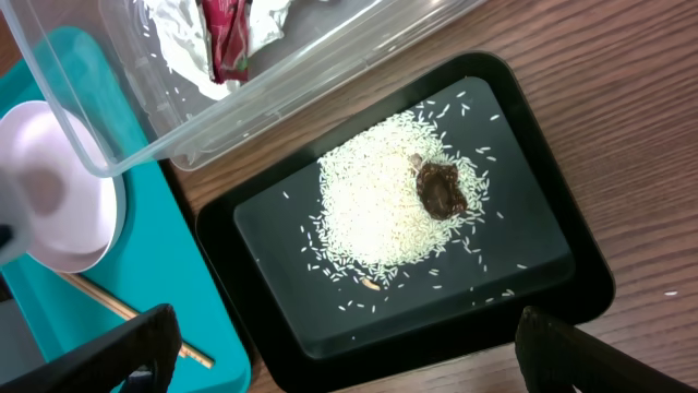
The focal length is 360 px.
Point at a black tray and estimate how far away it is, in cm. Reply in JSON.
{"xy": [331, 348], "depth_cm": 33.1}
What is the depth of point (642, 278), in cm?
24.1
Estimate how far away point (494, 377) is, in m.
0.29
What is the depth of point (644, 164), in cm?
23.0
